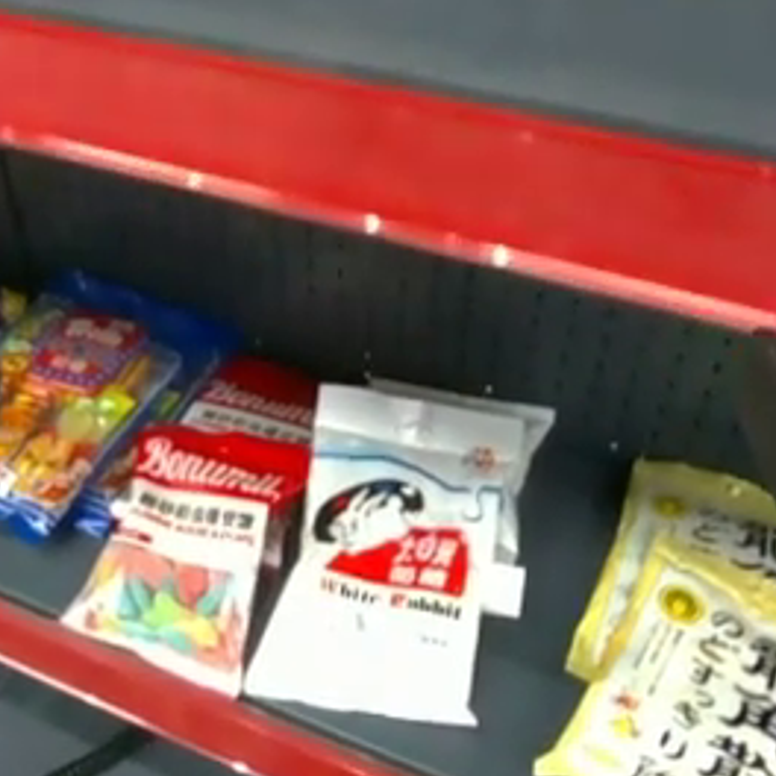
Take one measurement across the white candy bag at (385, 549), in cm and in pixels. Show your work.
Actual size ≈ 20.9 cm
Edges: (358, 708), (412, 401)
Apparent size = √((412 − 358)² + (708 − 401)²) = 312 px
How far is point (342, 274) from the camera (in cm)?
72.6
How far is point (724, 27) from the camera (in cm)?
29.4
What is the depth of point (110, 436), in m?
0.709
